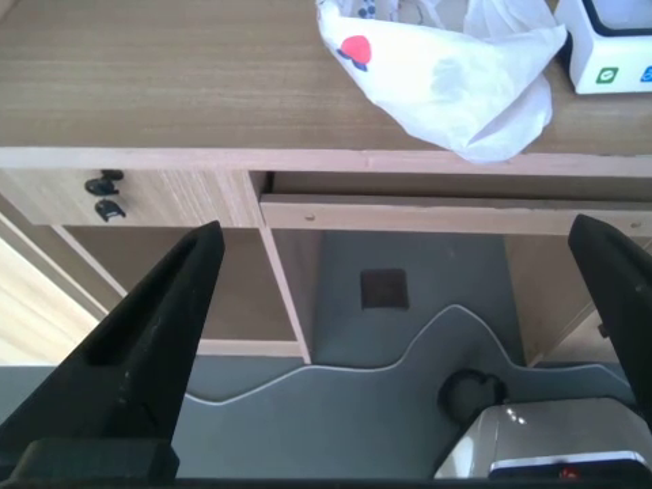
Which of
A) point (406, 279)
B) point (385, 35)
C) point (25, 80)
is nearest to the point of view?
point (385, 35)

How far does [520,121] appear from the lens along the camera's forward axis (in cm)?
38.1

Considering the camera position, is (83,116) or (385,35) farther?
(83,116)

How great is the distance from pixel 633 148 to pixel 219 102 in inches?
16.09

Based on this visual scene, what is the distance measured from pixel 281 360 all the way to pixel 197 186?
63.0 centimetres

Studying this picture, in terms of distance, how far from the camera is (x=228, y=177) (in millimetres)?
485

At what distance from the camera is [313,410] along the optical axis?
0.972 meters

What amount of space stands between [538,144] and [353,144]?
17.4 cm

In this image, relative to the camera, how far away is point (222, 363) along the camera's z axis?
40.94 inches

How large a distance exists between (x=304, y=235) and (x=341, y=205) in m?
0.375

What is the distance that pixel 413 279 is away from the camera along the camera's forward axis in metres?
1.135

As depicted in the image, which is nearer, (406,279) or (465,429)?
(465,429)

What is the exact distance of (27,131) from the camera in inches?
17.86

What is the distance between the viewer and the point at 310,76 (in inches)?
19.06

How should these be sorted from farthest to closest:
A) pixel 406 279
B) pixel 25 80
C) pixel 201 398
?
pixel 406 279, pixel 201 398, pixel 25 80

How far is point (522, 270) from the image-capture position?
40.41 inches

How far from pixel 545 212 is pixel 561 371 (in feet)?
2.126

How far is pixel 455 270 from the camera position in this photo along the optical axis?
1.145 meters

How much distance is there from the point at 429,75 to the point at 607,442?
736mm

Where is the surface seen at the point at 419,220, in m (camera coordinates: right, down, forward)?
(0.115, -0.029, 0.544)

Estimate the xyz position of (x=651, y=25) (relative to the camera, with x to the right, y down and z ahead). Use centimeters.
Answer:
(31.5, -21.3, 41.5)

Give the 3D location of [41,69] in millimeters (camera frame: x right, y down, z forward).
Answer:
(-305, -188, 501)

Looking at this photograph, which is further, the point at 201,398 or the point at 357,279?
the point at 357,279
